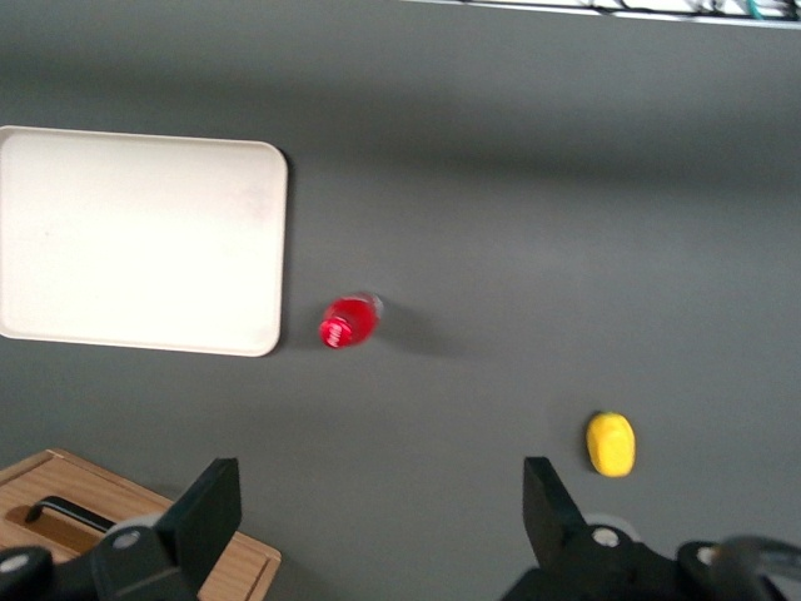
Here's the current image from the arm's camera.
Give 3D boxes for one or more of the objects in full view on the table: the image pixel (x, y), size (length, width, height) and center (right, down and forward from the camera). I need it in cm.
red bottle: [349, 319]; [4.8, 3.9, 18.0]; [-4.8, 1.5, 52.1] cm
yellow oval object: [611, 441]; [7.2, 5.0, 4.3]; [26.0, 17.6, 59.6] cm

